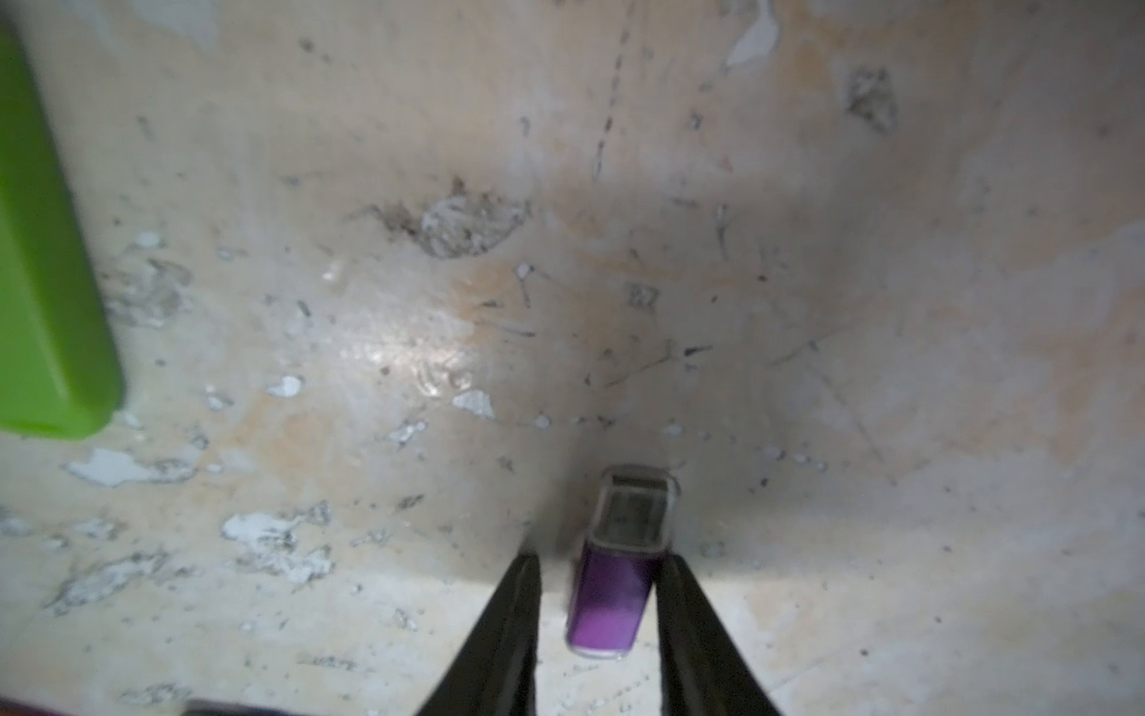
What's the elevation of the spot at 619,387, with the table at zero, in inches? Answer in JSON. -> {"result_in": 0.0}
